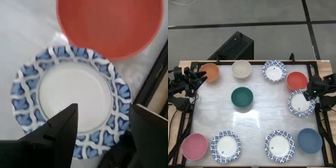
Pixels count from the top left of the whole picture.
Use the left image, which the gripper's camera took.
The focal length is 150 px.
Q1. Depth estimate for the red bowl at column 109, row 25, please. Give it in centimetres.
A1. 27.8

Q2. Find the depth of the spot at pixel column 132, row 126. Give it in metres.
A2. 0.095

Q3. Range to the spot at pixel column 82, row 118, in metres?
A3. 0.288

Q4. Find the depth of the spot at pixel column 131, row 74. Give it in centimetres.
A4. 29.7

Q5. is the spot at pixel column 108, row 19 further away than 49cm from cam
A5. No

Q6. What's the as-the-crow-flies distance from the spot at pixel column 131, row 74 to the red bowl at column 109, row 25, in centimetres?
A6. 10.3

